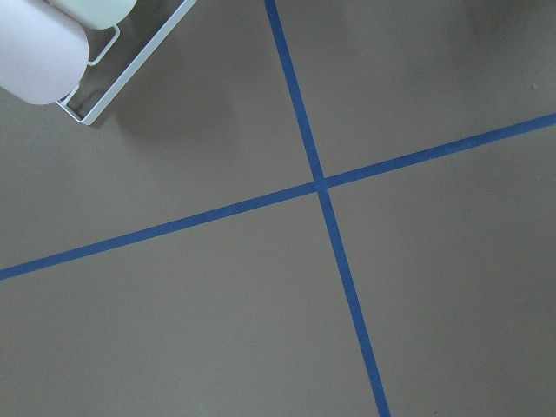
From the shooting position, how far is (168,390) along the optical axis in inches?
15.20

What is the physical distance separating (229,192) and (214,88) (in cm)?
10.0

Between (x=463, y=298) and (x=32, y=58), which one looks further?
(x=463, y=298)

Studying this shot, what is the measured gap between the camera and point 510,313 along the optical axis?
356 millimetres

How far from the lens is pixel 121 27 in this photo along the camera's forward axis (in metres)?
0.385

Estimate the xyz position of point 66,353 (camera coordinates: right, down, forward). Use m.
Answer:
(-0.208, 0.140, 0.396)

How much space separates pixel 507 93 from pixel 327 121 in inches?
6.29

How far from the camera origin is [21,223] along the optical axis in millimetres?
401

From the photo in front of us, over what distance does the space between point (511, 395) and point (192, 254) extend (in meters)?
0.314

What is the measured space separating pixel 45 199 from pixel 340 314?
307 mm

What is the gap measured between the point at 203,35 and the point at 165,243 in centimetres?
20.1

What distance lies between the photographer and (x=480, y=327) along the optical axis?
0.358 metres

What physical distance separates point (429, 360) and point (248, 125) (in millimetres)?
270

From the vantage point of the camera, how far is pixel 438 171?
362 millimetres

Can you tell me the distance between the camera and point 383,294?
0.367 metres

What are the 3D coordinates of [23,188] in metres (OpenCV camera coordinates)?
(-0.254, -0.022, 0.400)

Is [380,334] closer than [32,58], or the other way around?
[32,58]

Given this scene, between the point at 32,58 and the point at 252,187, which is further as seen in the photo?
the point at 252,187

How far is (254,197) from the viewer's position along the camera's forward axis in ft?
1.240

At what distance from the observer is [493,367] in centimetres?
35.7

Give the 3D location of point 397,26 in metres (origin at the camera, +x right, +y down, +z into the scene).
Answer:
(0.107, -0.167, 0.365)
